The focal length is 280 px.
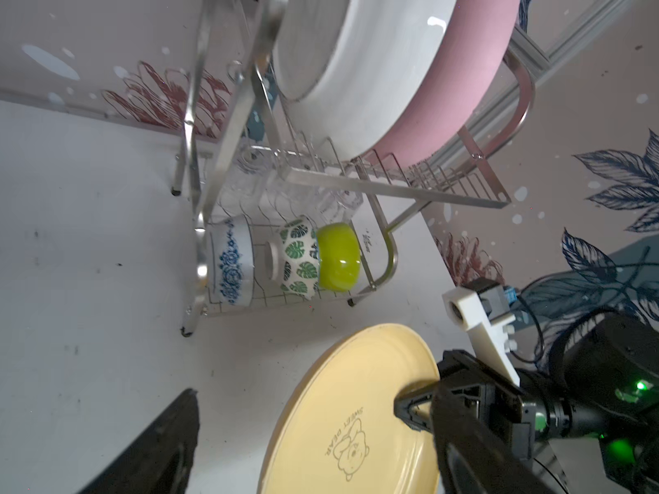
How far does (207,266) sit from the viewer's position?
0.32 m

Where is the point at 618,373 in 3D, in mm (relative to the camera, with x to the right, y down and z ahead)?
(227, 93, 236)

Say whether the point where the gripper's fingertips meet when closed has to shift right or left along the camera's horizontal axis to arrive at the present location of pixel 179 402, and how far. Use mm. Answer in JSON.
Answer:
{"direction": "left", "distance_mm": 39}

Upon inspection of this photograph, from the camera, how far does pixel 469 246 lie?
2.797 feet

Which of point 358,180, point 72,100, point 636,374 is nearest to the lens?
point 358,180

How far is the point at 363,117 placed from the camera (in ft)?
0.61

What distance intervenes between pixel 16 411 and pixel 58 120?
390mm

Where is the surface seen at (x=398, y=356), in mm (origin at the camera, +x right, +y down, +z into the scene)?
(62, 93, 261)

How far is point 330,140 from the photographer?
0.690 feet

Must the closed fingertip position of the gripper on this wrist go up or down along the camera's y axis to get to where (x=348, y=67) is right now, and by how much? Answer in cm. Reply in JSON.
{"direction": "up", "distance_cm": 15.3}

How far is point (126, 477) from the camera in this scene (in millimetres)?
60

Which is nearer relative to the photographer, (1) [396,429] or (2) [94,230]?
(1) [396,429]

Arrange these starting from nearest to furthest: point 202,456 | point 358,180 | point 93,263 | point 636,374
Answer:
point 358,180, point 636,374, point 202,456, point 93,263

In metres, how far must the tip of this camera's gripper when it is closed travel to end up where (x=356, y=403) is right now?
0.17

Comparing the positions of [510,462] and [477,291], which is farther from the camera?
[477,291]

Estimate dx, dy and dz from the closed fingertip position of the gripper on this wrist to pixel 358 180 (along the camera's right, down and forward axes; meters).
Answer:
(0.026, -0.091, 0.095)

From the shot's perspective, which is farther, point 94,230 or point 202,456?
point 94,230

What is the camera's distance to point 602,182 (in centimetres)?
62.0

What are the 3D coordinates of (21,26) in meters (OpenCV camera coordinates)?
(-0.433, -0.289, 0.356)

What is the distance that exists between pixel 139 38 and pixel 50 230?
0.30 meters

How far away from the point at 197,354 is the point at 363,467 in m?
0.25

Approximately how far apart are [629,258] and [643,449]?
49.5 cm

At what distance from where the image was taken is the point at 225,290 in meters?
0.32

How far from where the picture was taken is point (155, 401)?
1.087 feet

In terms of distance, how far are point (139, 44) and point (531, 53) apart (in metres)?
0.79

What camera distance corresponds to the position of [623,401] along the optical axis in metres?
0.24

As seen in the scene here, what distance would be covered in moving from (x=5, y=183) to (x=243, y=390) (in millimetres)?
410
